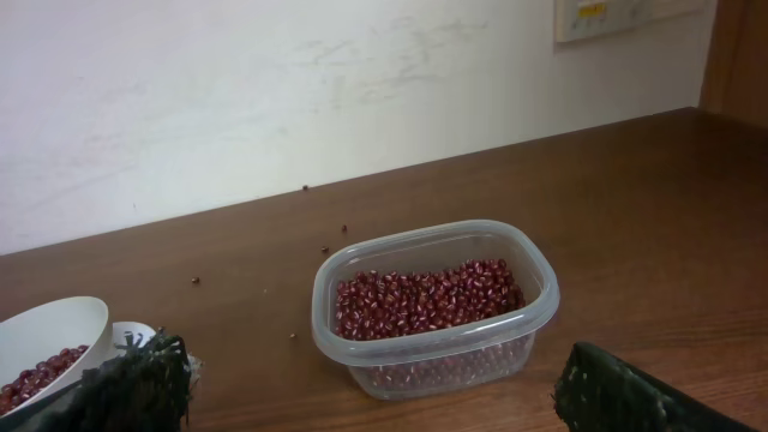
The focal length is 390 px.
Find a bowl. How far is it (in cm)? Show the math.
Pixel: (427, 364)
Endpoints: (314, 333), (556, 286)
Size in the image = √((556 − 314)² + (333 − 286)²) = 247 px
Actual size ≈ 15.2 cm
Distance from the camera = focal length × actual size ÷ size in the image = 390 × 15.2 ÷ 247 = 24.0 cm
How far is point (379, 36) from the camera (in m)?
0.537
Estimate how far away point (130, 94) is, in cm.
54.0
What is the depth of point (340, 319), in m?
0.276
